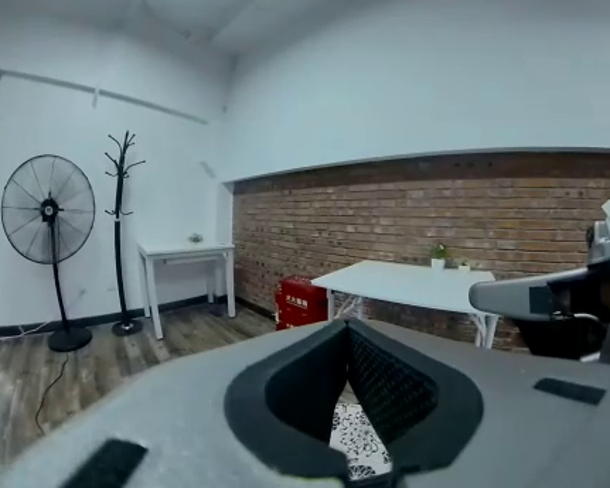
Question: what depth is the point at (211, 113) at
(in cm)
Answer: Its depth is about 215 cm.

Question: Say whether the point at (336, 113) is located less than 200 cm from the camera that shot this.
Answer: Yes.

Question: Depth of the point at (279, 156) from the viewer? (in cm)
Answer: Its depth is about 172 cm.

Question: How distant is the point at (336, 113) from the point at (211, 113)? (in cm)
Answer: Close to 164 cm.

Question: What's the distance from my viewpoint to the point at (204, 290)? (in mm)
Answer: Looks like 2404 mm.

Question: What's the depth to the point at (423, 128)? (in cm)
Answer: 98 cm from the camera.

